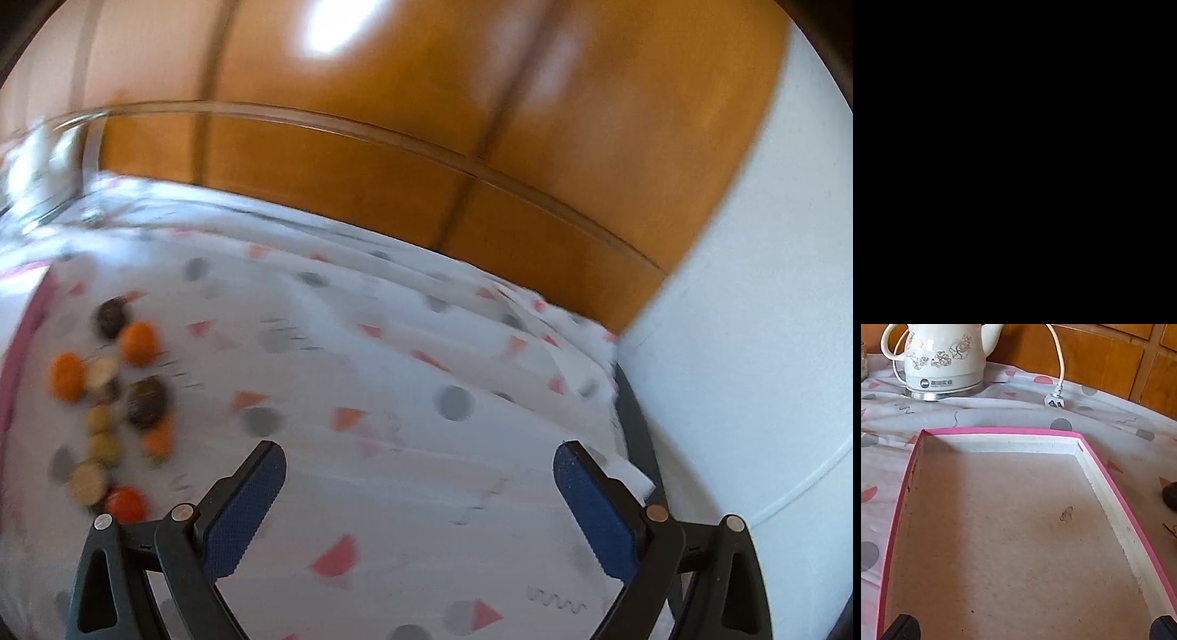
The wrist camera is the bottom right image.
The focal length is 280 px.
(1) Could you estimate how far the shallow pink-rimmed tray at pixel x=1126, y=510 is from the camera?
Solution: Around 220 mm.
(2) which is nearer, the white floral kettle at pixel x=942, y=353 or the spot at pixel x=1022, y=616
Solution: Should be the spot at pixel x=1022, y=616.
(3) Compared with the spot at pixel x=932, y=494, is the spot at pixel x=1124, y=374 closer to the camera? (Y/N)
Solution: N.
(4) Say the depth of the spot at pixel x=962, y=536.
Solution: About 212 mm from the camera.
(5) What's the distance from my viewpoint to the spot at pixel x=1008, y=384?
Solution: Maybe 530 mm.
(6) Please tell me the depth of the spot at pixel x=1084, y=471 as seen from the camera.
Solution: Looks like 305 mm.
